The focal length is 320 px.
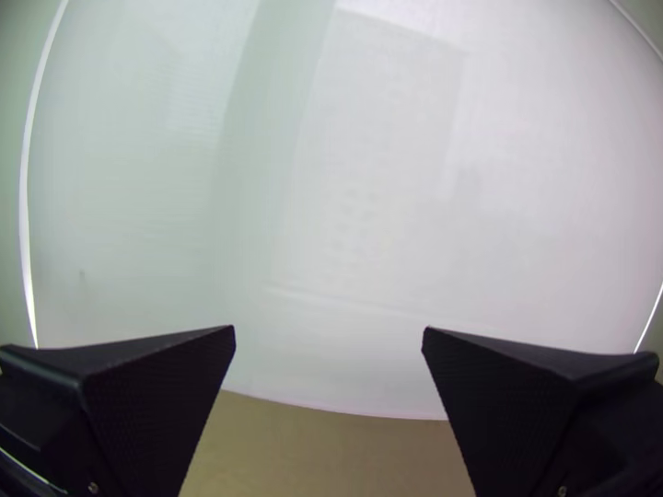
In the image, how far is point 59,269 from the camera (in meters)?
0.496

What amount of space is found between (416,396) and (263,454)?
1.116 feet

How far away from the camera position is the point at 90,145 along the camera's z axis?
0.444 m

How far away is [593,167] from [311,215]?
630 millimetres

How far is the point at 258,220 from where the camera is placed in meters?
0.502

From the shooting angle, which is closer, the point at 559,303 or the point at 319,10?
the point at 319,10

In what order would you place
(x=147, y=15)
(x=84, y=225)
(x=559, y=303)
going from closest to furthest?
(x=147, y=15), (x=84, y=225), (x=559, y=303)

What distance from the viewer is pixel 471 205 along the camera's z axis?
52.0 centimetres

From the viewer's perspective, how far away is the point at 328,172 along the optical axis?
1.612 feet

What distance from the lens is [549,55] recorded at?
44.9 cm

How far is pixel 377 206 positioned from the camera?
510mm

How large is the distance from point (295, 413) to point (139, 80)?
27.06 inches

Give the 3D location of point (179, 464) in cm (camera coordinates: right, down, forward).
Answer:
(-4.0, 5.6, 6.2)

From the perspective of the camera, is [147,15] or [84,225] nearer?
[147,15]

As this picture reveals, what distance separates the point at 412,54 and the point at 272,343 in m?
0.568

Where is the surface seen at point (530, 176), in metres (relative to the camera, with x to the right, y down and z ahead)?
(0.382, -0.140, 0.513)

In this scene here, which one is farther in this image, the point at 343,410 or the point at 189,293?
the point at 343,410

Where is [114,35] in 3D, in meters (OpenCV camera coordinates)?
(-0.411, -0.409, 0.394)

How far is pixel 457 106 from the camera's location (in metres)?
0.476

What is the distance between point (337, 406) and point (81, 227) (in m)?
0.634

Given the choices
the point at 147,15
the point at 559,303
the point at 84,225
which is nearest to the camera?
the point at 147,15

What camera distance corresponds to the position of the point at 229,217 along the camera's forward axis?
0.498m

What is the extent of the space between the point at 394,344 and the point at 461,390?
525 mm
